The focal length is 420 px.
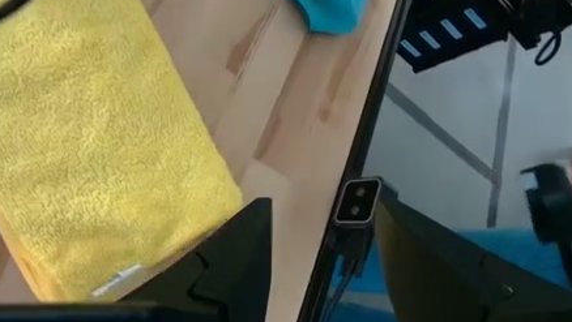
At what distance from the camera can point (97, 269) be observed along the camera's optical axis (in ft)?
0.893

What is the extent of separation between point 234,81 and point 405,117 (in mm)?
1465

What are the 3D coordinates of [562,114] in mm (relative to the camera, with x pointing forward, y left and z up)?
(2612, -1743, 297)

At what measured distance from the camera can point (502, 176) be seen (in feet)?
6.819

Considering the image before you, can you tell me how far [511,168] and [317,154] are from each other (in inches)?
81.43

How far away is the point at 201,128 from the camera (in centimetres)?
32.0

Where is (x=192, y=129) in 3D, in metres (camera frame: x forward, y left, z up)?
(0.313, 0.069, 0.023)

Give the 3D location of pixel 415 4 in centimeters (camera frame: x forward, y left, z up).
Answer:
(66.9, -21.0, 25.3)

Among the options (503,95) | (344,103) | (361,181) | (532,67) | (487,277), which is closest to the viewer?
(487,277)

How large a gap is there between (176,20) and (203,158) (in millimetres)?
121

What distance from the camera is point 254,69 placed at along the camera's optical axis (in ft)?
1.244

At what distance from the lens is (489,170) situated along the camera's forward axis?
201.8 centimetres

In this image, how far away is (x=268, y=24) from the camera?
1.304ft

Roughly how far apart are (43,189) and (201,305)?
0.239 meters

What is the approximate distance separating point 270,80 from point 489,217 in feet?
6.100

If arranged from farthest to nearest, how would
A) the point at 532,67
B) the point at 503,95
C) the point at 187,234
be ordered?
the point at 532,67
the point at 503,95
the point at 187,234

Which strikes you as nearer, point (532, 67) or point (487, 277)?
point (487, 277)

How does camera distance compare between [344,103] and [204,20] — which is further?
[344,103]

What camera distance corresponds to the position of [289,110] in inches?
15.49

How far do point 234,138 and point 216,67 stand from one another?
6.3cm

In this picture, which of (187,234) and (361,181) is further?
(361,181)

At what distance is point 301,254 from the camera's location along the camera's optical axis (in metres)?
0.376

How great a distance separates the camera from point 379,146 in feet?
5.258
